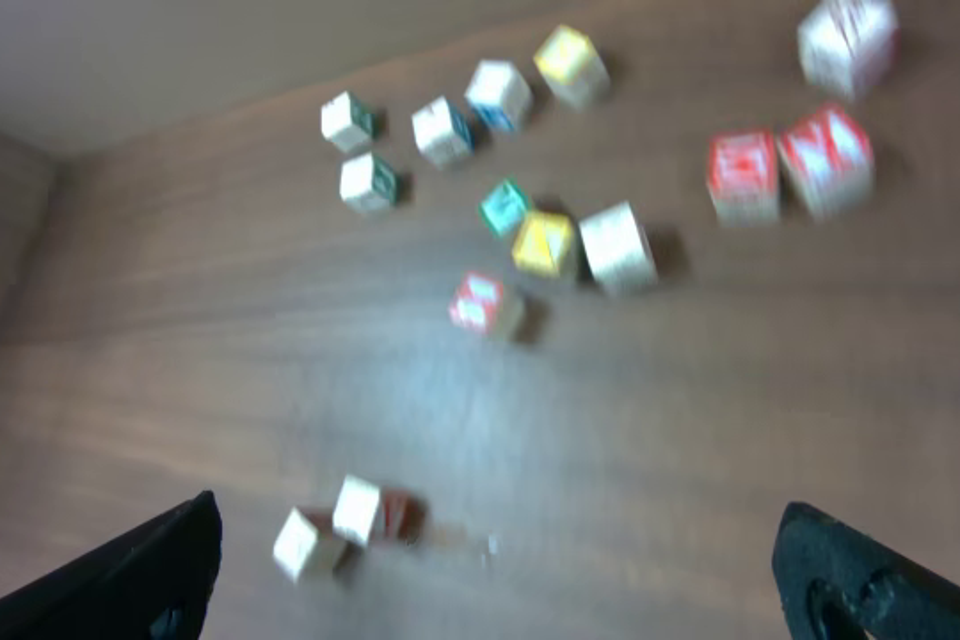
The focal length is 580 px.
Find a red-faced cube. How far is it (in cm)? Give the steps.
Position in the image: (825, 148)
Endpoints: (808, 118), (851, 204)
Apparent size = √((851 - 808)² + (204 - 118)²) = 96 px
Actual size ≈ 4.8 cm
Distance = focal length · actual size / apparent size = 580 · 4.8 / 96 = 29.0 cm
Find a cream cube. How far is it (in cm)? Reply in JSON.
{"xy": [848, 32], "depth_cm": 28.2}
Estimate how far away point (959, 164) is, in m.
0.269
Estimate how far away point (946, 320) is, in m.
0.253
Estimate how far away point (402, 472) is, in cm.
36.9
